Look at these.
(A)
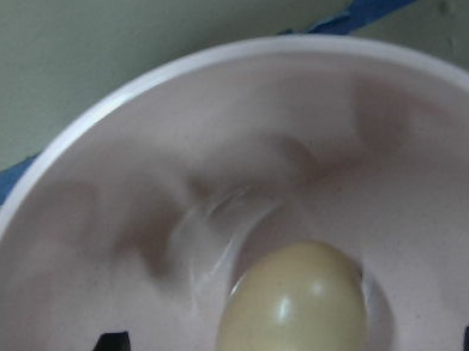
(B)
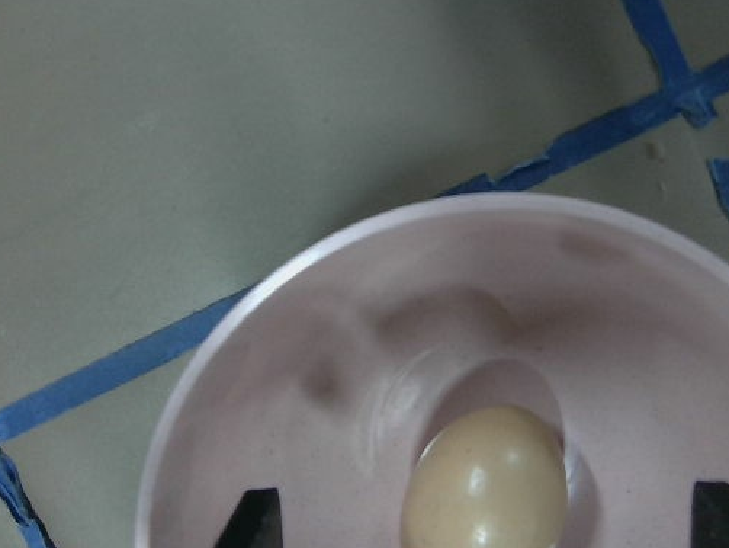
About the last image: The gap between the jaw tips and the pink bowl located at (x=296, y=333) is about 60 millimetres.
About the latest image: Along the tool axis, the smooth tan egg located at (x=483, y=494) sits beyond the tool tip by 9 millimetres.
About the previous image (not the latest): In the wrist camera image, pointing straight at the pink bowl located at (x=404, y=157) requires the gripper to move up.
